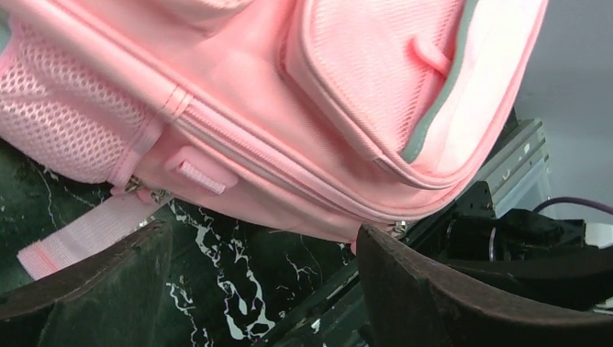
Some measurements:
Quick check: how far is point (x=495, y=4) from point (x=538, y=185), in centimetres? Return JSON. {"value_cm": 51}
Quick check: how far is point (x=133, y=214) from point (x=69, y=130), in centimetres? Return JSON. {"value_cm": 9}
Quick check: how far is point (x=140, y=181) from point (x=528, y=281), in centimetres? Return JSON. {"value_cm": 22}
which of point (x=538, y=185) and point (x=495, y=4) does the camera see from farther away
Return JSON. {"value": "point (x=538, y=185)"}
